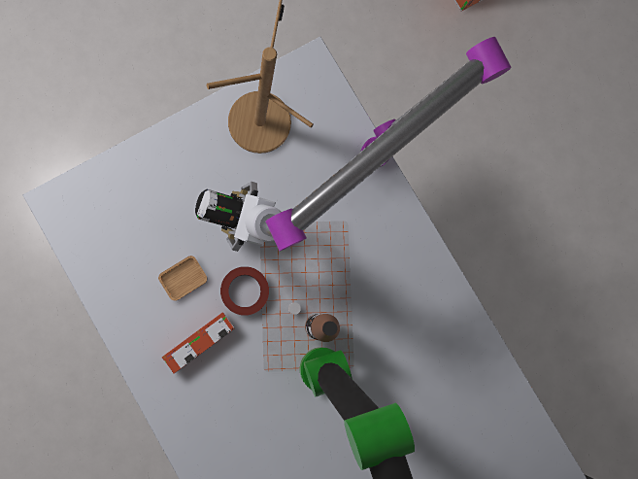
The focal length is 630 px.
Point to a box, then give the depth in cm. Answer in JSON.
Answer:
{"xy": [198, 343], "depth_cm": 142.6}

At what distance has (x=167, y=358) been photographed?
1.413 meters

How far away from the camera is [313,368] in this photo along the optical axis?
1358mm

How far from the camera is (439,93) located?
1.100 m

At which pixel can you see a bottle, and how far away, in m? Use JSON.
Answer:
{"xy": [322, 326], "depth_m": 1.321}

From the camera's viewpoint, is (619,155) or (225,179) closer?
(225,179)

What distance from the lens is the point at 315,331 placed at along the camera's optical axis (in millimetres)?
1362

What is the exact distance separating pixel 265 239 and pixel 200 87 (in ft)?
4.789

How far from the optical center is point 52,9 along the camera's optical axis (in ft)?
7.953

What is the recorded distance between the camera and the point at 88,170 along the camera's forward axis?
1.476 m

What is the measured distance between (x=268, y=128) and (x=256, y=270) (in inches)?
13.74

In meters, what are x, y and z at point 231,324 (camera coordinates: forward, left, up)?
(1.453, 0.203, -0.196)

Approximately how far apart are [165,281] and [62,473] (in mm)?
1215

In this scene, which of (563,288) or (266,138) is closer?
(266,138)

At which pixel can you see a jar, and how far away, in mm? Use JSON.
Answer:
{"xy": [218, 208], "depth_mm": 1337}

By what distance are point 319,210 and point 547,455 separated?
898 millimetres

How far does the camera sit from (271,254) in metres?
1.512

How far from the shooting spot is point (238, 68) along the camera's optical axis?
8.201 feet

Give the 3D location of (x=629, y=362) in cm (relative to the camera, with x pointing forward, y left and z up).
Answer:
(257.9, -122.0, -48.6)

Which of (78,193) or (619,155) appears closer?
(78,193)
